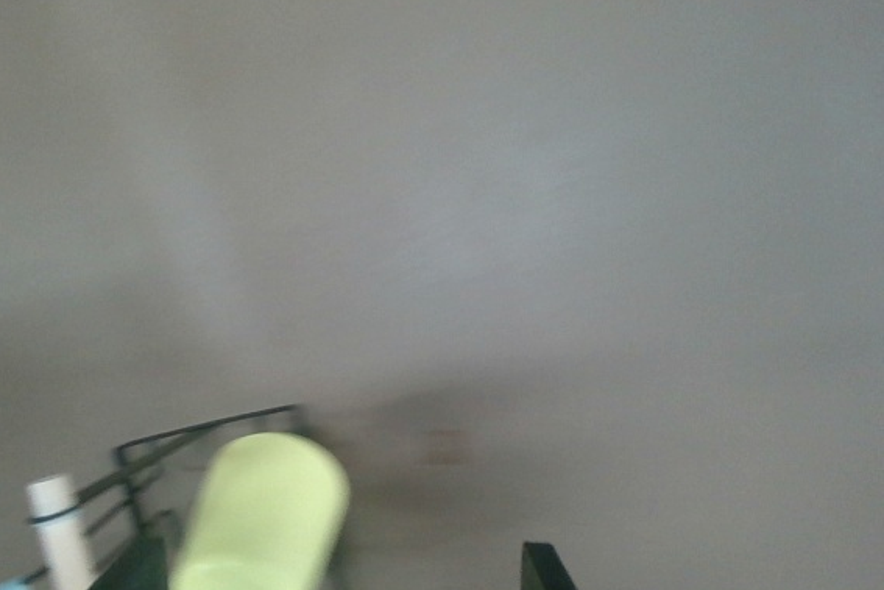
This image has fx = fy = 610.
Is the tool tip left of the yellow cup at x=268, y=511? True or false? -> false
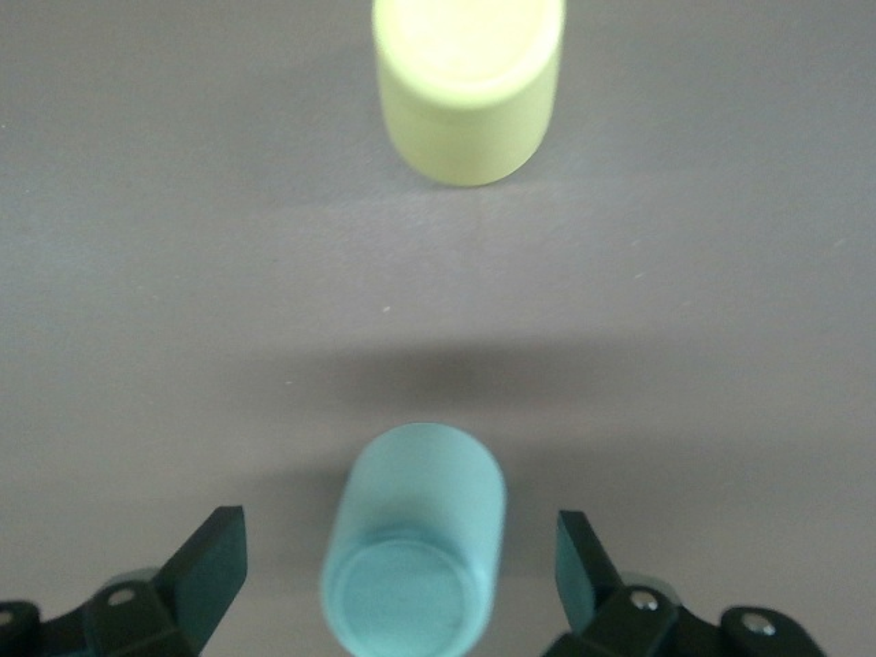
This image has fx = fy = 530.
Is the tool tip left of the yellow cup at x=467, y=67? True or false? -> true
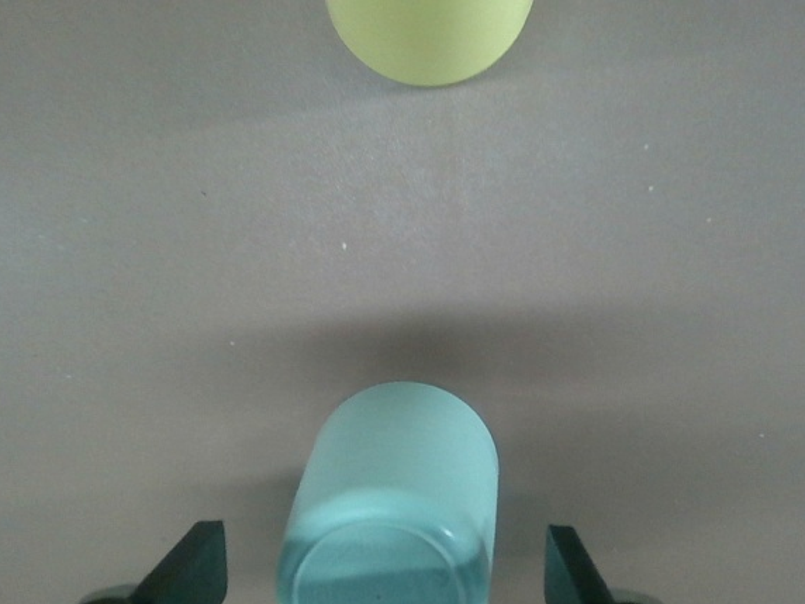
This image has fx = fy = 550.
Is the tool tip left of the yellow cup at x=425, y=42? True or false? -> true
